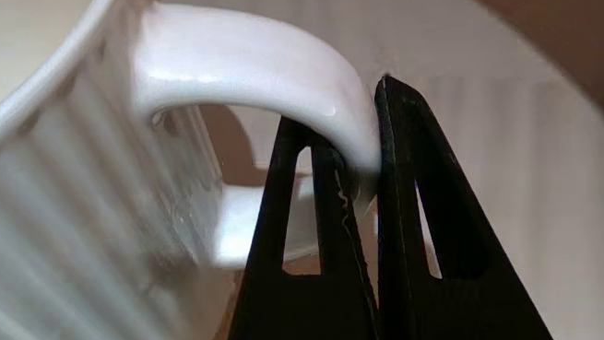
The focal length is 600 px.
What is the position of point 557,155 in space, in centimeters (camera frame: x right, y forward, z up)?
(10.1, 23.3, 0.6)

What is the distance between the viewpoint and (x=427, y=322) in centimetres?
7.5

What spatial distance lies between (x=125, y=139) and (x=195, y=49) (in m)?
0.017

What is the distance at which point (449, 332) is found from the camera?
0.242 ft

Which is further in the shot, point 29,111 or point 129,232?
point 129,232

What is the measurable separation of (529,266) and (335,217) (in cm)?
14.3

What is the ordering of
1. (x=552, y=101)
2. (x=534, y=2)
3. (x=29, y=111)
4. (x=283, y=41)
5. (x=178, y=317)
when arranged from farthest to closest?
1. (x=534, y=2)
2. (x=552, y=101)
3. (x=178, y=317)
4. (x=283, y=41)
5. (x=29, y=111)

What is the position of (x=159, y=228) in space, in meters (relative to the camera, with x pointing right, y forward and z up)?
(-0.025, 0.107, -0.010)

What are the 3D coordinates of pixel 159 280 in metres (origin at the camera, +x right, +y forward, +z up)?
(-0.027, 0.116, -0.021)

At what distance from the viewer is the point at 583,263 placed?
0.697 ft

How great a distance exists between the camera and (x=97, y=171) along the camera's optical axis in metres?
0.087

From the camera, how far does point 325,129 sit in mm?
95

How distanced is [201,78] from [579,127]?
199 millimetres

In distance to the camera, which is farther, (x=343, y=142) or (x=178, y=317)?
(x=178, y=317)

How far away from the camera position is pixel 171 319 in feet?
0.416

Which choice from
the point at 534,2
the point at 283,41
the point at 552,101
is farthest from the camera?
the point at 534,2

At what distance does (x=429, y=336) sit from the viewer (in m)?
0.073

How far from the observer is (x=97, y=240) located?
94 millimetres

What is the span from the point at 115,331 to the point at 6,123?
0.055m

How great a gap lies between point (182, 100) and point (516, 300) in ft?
0.179

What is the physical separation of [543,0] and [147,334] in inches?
14.99

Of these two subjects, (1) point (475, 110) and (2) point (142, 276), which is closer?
(2) point (142, 276)

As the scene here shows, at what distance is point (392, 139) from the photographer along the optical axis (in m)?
0.103
